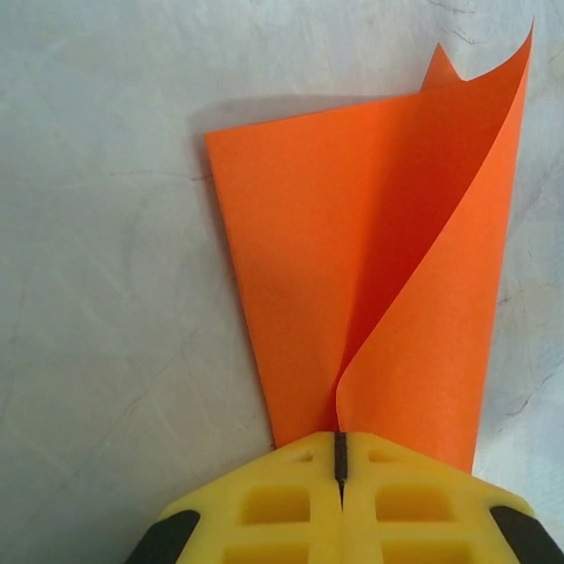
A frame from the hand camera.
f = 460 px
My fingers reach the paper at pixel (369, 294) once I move 1cm right, 3cm up and 1cm forward.
